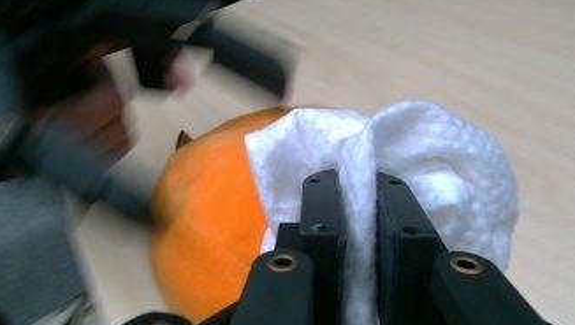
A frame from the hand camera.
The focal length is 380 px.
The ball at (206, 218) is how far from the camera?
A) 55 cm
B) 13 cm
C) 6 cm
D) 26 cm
B)
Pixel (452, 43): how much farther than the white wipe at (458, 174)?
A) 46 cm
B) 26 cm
B)
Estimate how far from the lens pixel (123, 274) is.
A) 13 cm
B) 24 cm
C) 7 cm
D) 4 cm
B)
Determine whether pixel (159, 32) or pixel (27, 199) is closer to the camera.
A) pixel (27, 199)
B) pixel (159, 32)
B)
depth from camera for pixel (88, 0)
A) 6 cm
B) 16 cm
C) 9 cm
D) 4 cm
B)
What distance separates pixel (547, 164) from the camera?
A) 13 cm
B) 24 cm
B)
